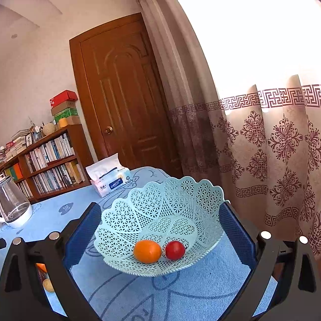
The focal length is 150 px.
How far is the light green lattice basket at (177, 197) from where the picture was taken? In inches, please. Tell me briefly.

From the viewpoint of this photo, the light green lattice basket at (177, 197) is 12.0in away.

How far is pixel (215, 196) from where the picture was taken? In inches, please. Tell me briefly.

From the viewpoint of this photo, pixel (215, 196) is 9.3in away.

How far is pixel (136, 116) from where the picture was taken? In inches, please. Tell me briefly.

From the viewpoint of this photo, pixel (136, 116) is 52.2in away.

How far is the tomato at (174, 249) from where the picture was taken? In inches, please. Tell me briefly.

From the viewpoint of this photo, the tomato at (174, 249) is 7.0in away.

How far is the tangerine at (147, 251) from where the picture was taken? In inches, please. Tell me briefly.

From the viewpoint of this photo, the tangerine at (147, 251) is 7.2in away.

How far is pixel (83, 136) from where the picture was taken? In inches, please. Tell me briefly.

From the viewpoint of this photo, pixel (83, 136) is 51.2in away.

